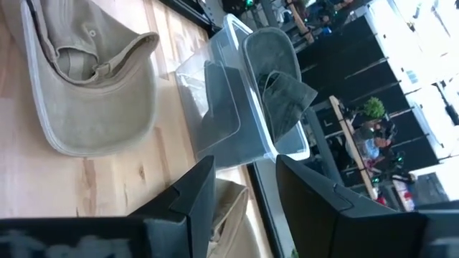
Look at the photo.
(1) Tell me the distance from the camera to the tan hat at (91, 69). Roughly is fine. Don't use digits.
Solution: Eleven inches.
(2) From the gripper's perspective, how far above or below its aim is the tan hat at (91, 69)? Roughly is fine. Don't use digits.
Solution: Up: one inch.
(3) Is the tan hat at (91, 69) sitting left or right of the fingertips?
Solution: Left.
